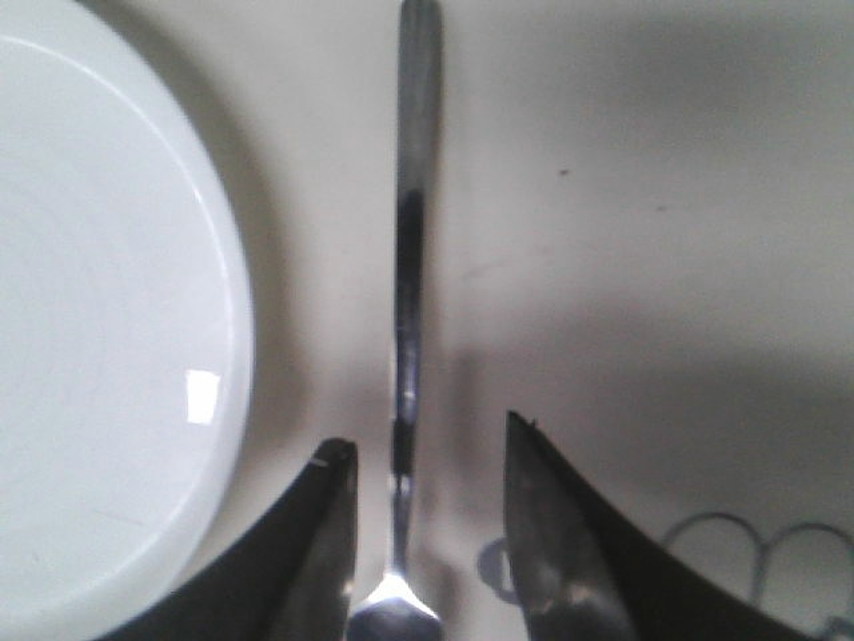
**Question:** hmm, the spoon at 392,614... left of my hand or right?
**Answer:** left

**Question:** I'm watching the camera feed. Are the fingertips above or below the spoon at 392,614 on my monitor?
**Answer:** above

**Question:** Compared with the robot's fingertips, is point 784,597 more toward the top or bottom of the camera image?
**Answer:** bottom

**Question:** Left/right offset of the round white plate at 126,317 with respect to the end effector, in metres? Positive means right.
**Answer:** -0.080

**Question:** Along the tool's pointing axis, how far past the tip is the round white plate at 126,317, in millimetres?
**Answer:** 60

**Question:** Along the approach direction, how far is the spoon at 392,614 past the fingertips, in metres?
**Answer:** 0.022

